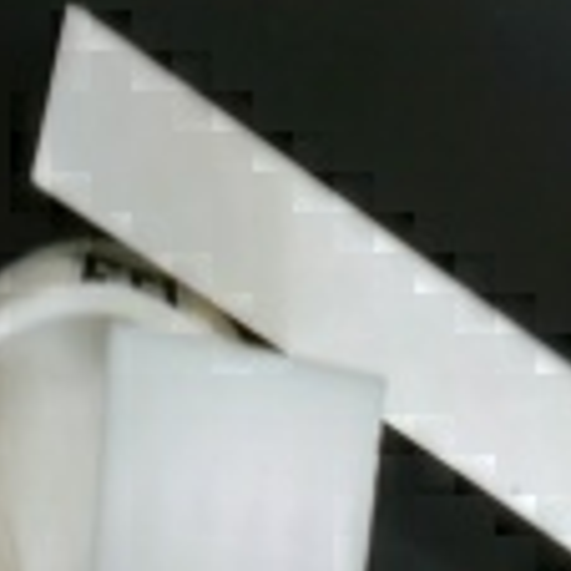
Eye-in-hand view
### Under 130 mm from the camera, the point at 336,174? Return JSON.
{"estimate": false}

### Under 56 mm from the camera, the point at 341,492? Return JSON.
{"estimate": false}

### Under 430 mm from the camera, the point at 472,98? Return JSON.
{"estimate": true}

